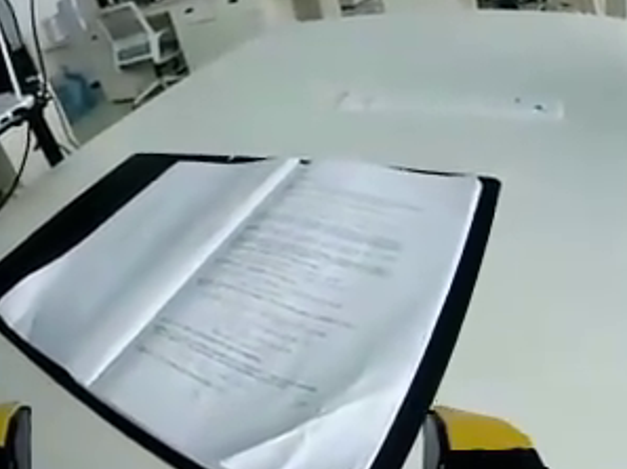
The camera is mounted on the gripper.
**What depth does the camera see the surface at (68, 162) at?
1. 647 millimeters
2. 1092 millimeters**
1

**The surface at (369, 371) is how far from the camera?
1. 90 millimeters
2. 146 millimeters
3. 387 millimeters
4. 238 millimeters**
4

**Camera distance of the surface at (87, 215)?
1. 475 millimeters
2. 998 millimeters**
1

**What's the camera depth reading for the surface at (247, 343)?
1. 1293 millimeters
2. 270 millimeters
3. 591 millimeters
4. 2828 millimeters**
2

